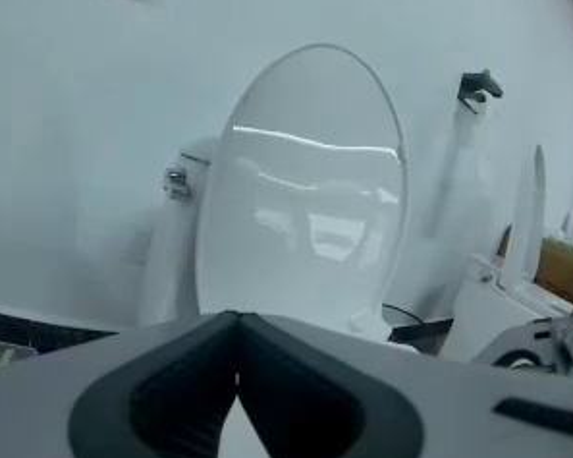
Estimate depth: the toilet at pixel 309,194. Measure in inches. 16.0 inches
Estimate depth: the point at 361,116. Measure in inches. 17.0 inches
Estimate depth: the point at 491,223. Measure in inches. 54.2 inches
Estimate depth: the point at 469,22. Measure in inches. 33.2 inches
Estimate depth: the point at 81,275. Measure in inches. 22.4 inches
